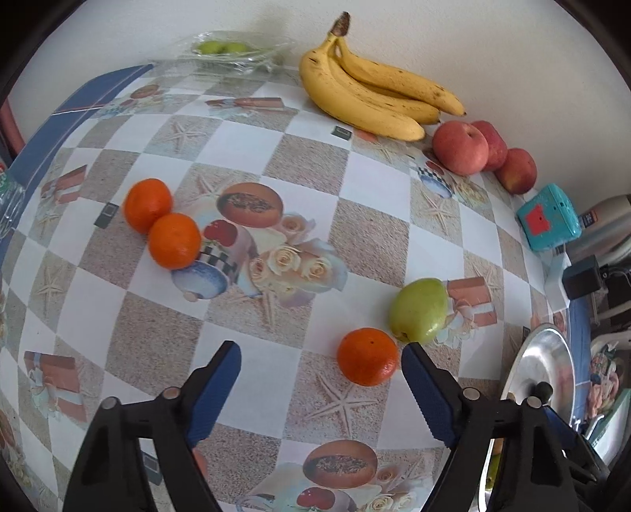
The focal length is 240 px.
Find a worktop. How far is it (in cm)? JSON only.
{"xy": [355, 244], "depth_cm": 18.0}
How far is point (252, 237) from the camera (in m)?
0.164
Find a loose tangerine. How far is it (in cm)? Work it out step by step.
Pixel: (368, 357)
Edge pixels: (347, 380), (386, 333)
Apparent size = √((386 − 347)² + (380 − 333)²) = 61 px
True size ≈ 3.5 cm
Distance from the camera = focal length × true size ÷ apparent size = 240 × 3.5 ÷ 61 = 13.8 cm
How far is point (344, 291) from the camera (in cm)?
16.6
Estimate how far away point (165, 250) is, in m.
0.122
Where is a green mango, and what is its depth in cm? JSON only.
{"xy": [419, 311], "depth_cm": 13.7}
